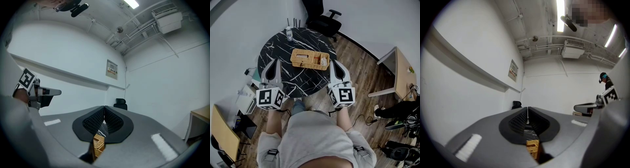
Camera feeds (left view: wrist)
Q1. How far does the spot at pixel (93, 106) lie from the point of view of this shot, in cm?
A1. It's about 103.5cm away.

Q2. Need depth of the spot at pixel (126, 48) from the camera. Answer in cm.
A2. Its depth is about 157.6cm.

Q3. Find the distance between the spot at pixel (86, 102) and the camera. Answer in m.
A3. Looks like 0.971m.

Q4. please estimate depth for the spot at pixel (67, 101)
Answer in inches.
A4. Maybe 30.1in.

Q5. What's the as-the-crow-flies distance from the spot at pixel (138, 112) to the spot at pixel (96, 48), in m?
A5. My estimate is 2.073m.

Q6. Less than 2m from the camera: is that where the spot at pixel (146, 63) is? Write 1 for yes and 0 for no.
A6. 1

